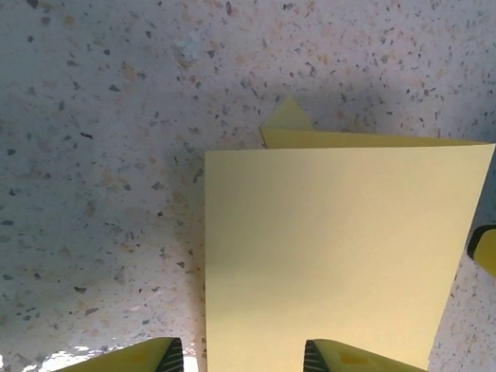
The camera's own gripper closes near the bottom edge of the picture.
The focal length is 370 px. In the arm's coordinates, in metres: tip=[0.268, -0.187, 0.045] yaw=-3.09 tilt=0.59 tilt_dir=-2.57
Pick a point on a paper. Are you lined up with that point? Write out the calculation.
Paper: pixel (334, 243)
Spot straight below the gripper: (190, 303)
Offset right in the picture ~ 0.041 m
Offset up in the picture ~ 0.021 m
Picture right, in the arm's axes = (cos(yaw), sin(yaw)) = (cos(-3.09), sin(-3.09)) = (-0.999, -0.052)
Picture up, in the arm's axes = (-sin(yaw), cos(yaw)) = (0.052, -0.999)
Move = offset right * picture right + offset up * picture up = 0.041 * (-0.999, -0.052) + 0.021 * (0.052, -0.999) = (-0.040, -0.023) m
Target = tip + move = (0.268, -0.187) + (-0.040, -0.023) = (0.228, -0.210) m
Distance to move = sqrt((-0.040)**2 + (-0.023)**2) = 0.046 m
Lined up (within 0.02 m)? 0.046 >= 0.02, so no
